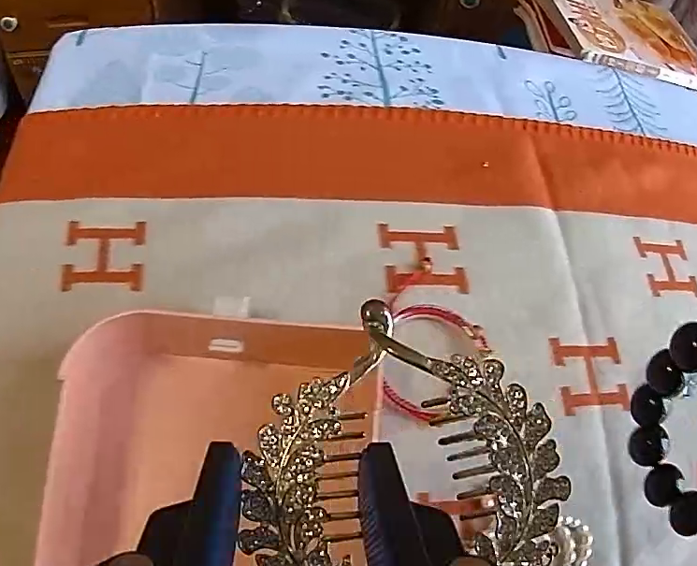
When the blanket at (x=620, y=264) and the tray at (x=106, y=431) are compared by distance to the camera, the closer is the tray.
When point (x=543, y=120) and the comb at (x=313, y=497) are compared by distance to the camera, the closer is the comb at (x=313, y=497).
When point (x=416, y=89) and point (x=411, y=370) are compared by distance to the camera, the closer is point (x=411, y=370).
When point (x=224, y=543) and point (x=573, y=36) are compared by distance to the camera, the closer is point (x=224, y=543).
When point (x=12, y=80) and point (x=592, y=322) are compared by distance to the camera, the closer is point (x=592, y=322).
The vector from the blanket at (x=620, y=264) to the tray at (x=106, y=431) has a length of 31.0 centimetres.
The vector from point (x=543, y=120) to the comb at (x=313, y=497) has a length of 35.1 centimetres.
